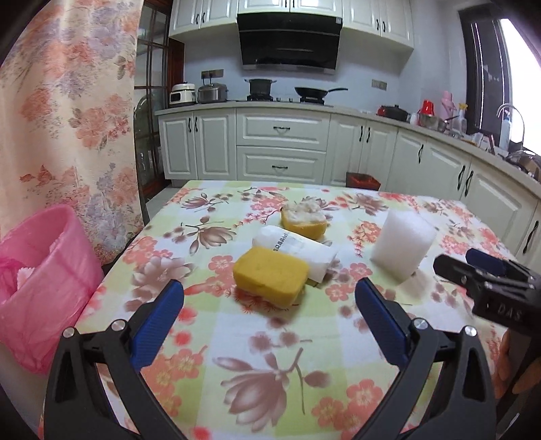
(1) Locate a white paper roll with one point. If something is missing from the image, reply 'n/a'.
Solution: (x=296, y=250)
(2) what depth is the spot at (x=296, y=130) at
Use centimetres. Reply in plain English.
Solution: It's about 149.3 centimeters away.
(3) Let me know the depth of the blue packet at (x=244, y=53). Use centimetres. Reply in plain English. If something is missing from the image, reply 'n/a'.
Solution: n/a
